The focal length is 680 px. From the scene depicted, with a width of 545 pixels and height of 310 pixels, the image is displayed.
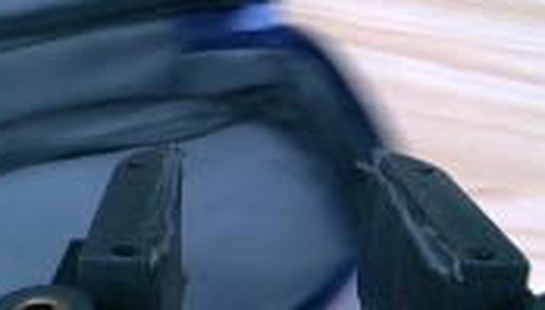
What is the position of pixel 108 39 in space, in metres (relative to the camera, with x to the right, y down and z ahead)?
(-0.050, -0.035, 0.205)

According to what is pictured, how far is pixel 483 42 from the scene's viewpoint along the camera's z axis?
0.264 metres

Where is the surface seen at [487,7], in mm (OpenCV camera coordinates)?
(84, -58, 278)

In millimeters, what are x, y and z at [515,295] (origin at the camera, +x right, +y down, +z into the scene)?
(26, 15, 75)

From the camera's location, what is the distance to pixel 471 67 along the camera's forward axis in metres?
0.254

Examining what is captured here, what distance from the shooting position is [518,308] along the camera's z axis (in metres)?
0.075

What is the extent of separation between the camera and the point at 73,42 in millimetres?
202

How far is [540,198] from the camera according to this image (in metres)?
0.216

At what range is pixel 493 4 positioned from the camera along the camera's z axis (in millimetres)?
279

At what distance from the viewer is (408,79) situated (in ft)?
0.812

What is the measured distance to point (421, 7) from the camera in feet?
0.905

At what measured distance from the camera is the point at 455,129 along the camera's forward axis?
0.233 meters
